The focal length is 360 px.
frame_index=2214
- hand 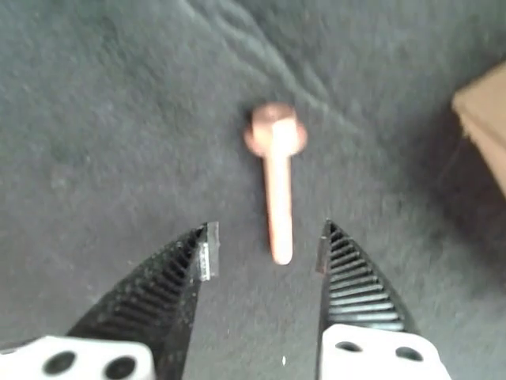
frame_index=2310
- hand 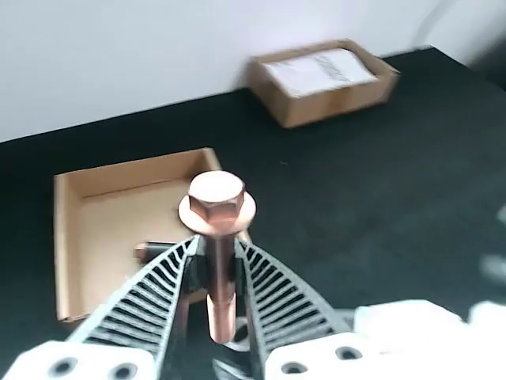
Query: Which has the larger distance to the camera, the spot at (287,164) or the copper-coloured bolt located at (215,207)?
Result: Looks like the spot at (287,164).
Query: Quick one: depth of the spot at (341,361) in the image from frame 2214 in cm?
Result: Roughly 7.5 centimeters from the viewpoint.
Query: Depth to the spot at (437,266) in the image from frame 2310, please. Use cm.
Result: That's 43.6 centimeters.
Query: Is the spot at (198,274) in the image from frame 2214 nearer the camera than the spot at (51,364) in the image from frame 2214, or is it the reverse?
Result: the spot at (51,364) in the image from frame 2214
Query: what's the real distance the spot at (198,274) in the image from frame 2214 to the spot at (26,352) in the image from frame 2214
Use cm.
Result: Just about 5.2 centimeters.
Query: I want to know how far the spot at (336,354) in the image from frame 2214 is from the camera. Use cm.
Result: Estimated at 7.6 centimeters.
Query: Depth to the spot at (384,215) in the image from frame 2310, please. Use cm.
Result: Its depth is about 48.3 centimeters.
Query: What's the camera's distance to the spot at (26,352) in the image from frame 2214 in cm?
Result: 7.4 centimeters.
